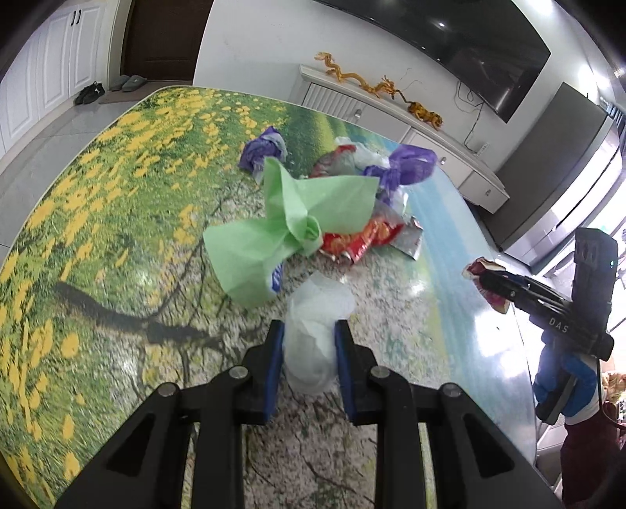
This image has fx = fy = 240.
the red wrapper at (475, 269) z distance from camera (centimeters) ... 20
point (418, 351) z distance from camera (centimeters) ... 16
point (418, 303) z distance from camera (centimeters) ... 19
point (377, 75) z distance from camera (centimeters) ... 103
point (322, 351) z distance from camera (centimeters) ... 10
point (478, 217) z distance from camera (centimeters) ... 171
